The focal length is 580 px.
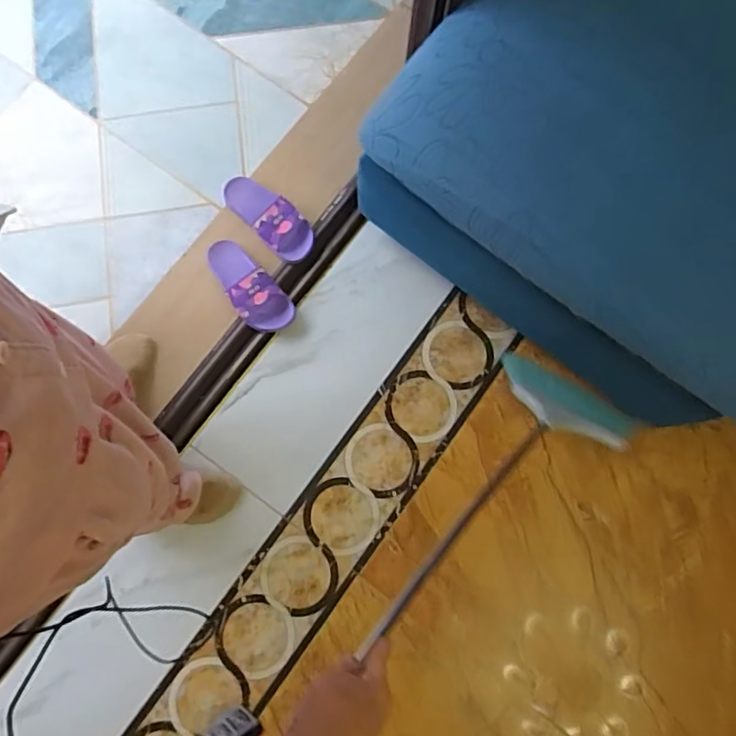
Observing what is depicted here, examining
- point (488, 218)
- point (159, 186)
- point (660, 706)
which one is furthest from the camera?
point (159, 186)

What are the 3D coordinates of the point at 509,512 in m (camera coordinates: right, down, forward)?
(0.285, 0.290, 1.161)

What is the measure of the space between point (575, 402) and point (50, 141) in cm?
133.9

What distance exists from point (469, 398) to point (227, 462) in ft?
1.66

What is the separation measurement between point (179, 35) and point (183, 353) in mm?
817

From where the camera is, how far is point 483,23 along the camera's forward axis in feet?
2.92

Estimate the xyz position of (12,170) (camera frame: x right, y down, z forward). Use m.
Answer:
(-0.842, -0.468, 1.370)

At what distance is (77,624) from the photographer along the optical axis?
3.467ft

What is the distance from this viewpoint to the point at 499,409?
3.853 feet

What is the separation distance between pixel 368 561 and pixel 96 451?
757mm

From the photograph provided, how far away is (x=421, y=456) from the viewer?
1.17 m

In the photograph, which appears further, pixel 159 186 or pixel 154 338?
pixel 159 186

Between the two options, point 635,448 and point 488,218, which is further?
point 635,448

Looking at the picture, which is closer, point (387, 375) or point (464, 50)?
point (464, 50)

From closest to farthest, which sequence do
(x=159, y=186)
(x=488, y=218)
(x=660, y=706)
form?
(x=488, y=218) < (x=660, y=706) < (x=159, y=186)

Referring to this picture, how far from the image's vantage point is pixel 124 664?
1070mm

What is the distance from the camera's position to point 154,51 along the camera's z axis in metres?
1.40

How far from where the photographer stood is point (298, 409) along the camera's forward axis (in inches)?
46.26

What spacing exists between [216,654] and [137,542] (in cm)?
25.6

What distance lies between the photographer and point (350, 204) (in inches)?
49.84

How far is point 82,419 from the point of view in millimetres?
432

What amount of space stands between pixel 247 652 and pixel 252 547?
189 mm

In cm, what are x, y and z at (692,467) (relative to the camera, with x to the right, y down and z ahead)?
(66.4, 20.3, 118.3)
